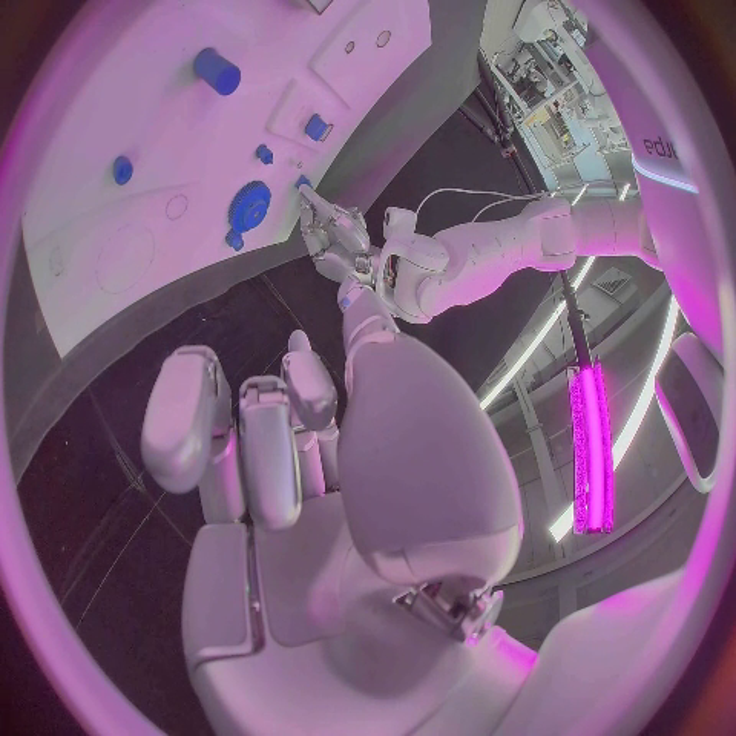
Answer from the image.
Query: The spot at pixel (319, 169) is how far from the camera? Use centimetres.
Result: Approximately 27.8 centimetres.
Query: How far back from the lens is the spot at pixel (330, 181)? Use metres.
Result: About 0.337 metres from the camera.
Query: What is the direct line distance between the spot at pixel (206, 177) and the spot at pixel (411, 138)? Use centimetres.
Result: Close to 53.1 centimetres.
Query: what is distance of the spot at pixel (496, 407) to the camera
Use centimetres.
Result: The camera is 265.8 centimetres from the spot at pixel (496, 407).
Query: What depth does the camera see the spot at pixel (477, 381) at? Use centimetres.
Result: Roughly 117.4 centimetres.
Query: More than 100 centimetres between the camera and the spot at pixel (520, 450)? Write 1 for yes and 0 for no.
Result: 1
